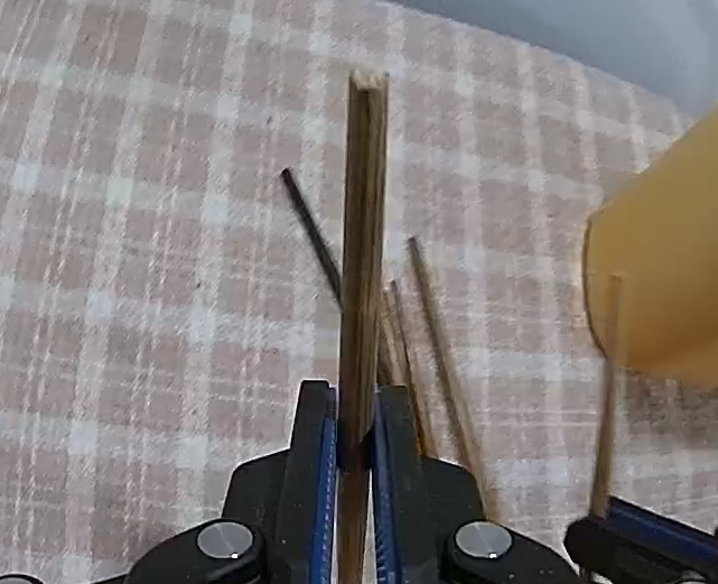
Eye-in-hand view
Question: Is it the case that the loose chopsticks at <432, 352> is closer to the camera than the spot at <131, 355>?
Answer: no

